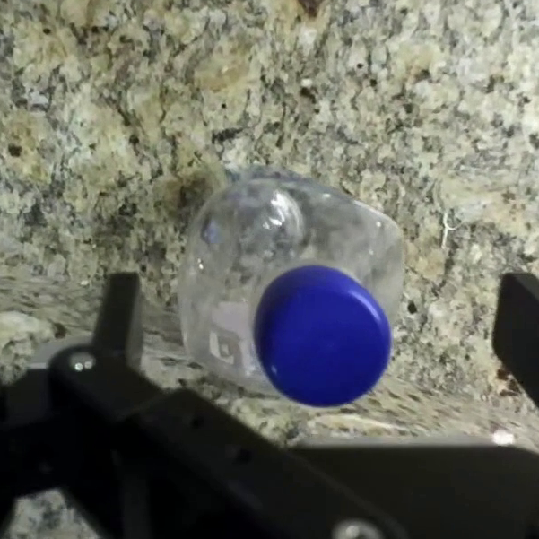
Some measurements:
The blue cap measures 29 millimeters across.
